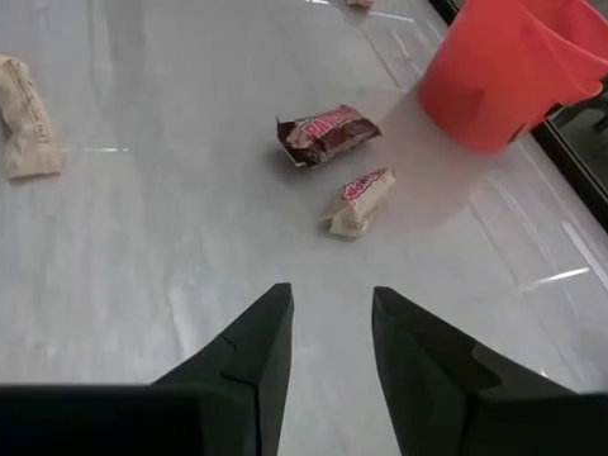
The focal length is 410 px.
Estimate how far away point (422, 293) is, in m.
0.263
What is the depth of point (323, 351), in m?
0.215
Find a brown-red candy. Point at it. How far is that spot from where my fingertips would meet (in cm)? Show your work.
Where the fingertips would meet: at (335, 300), depth ≈ 10.9 cm
Brown-red candy: at (326, 134), depth ≈ 27.3 cm
Ahead = object depth - fingertip depth = 27.3 - 10.9 = 16.4 cm
Right of the fingertips ≈ 1.0 cm
Down from the fingertips ≈ -8.1 cm
Distance = sqrt(ahead^2 + right^2 + down^2) = sqrt(16.4^2 + 1.0^2 + (-8.1)^2) = 18.3 cm
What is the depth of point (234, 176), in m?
0.257
